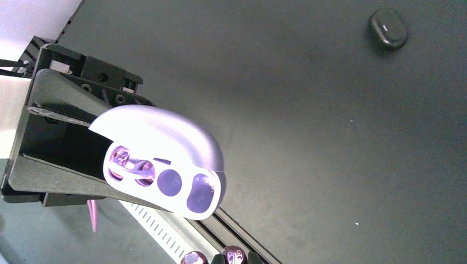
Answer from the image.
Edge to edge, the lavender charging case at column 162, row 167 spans 0.06 m.
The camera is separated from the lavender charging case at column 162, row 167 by 0.12 m.
